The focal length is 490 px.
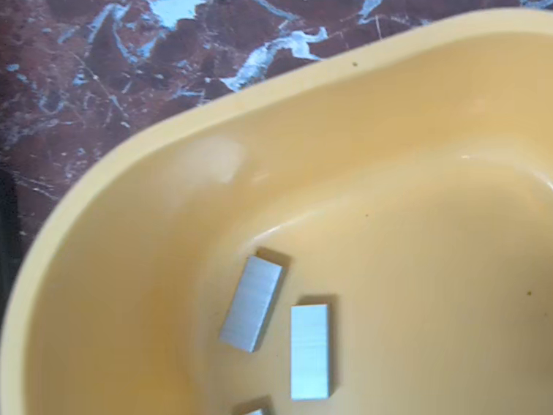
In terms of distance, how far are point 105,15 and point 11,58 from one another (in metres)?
0.039

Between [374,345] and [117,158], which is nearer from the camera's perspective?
[117,158]

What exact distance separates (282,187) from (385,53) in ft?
0.199

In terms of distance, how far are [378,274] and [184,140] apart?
7.7 cm

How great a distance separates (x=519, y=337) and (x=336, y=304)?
2.40 inches

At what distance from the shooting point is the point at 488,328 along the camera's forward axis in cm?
15.1

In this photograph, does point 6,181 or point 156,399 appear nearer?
point 156,399

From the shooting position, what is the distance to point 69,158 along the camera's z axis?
207 millimetres

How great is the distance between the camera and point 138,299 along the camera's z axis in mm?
152

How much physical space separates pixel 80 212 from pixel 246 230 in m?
0.060

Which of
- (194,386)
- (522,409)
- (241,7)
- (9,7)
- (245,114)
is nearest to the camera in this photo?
(245,114)

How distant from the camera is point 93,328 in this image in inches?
5.41

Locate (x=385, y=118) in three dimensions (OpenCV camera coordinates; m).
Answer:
(0.031, -0.023, 0.134)

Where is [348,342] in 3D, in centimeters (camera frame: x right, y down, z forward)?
(2.5, 4.1, 16.3)

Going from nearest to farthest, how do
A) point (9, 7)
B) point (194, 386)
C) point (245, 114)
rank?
1. point (245, 114)
2. point (194, 386)
3. point (9, 7)

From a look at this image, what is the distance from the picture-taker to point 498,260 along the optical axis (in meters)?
0.153

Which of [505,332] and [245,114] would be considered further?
[505,332]

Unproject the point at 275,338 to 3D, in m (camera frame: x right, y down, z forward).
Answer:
(0.002, 0.040, 0.170)

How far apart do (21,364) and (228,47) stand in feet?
0.395

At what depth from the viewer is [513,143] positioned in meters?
0.151

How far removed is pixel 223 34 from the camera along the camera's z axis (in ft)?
0.651

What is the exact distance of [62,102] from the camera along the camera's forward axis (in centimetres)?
21.2

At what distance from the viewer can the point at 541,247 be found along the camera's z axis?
0.489ft
